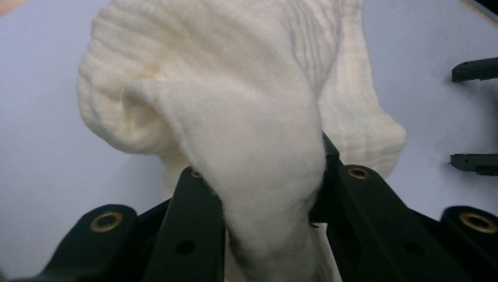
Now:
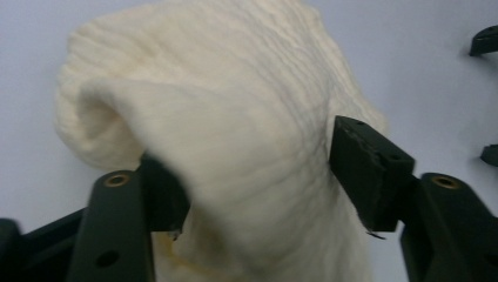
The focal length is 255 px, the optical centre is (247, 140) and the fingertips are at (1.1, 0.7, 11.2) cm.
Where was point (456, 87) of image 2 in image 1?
[437, 107]
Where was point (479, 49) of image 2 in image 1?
[458, 78]
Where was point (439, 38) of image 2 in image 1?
[428, 67]
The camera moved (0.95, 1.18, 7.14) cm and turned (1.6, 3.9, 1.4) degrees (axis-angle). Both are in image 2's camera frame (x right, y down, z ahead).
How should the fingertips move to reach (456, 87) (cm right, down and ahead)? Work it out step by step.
In image 1: (437, 107)
Lens distortion: small
Without the rotation = (437, 107) rotated by (-1.6, -3.9, -1.4) degrees = (410, 111)
Disparity in x = 410 - 456 = -46 px
Pixels from centre = 410 - 247 = 163 px
Depth = (focal length * move right - pixels from centre * move ahead) / disparity = (255 * 0.95 - 163 * 7.14) / (-46) = (242.25 - 1163.82) / (-46) = -921.57 / (-46) = 20.0 cm
Right of the camera: about 16.6 cm
Down from the camera: about -4.2 cm
From the fingertips = (right, down, depth) - fingertips = (16.6, -4.2, 20.0) - (1.1, 0.7, 11.2) = (15.5, -4.9, 8.8) cm
Between the fingers? no
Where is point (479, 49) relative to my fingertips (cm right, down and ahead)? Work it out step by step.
In image 1: (458, 78)
Lens distortion: small
Without the rotation = (458, 78) rotated by (-1.6, -3.9, -1.4) degrees = (428, 84)
Disparity in x = 428 - 479 = -51 px
Pixels from centre = 428 - 247 = 181 px
Depth = (focal length * move right - pixels from centre * move ahead) / disparity = (255 * 0.95 - 181 * 7.14) / (-51) = (242.25 - 1292.34) / (-51) = -1050.09 / (-51) = 20.6 cm
Right of the camera: about 18.9 cm
Down from the camera: about -7.4 cm
From the fingertips = (right, down, depth) - fingertips = (18.9, -7.4, 20.6) - (1.1, 0.7, 11.2) = (17.8, -8.1, 9.4) cm
Between the fingers? no
